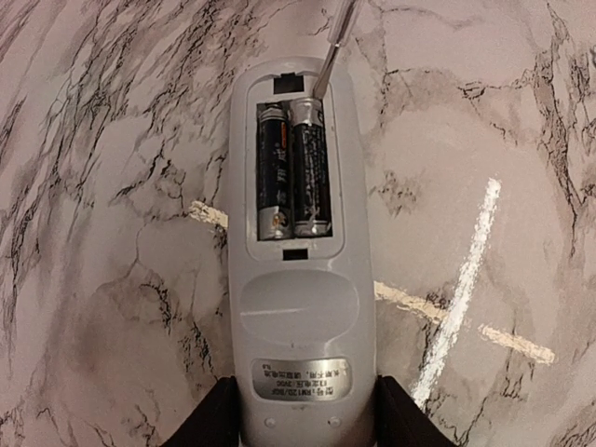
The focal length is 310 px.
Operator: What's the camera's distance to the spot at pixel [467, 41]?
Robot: around 11.6 cm
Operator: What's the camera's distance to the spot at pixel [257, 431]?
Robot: around 7.9 cm
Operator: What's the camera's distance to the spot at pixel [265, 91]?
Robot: around 9.8 cm
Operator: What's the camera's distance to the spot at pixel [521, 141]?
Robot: around 10.6 cm
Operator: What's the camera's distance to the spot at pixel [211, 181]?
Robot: around 11.4 cm
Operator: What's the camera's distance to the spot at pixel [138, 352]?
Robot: around 10.6 cm
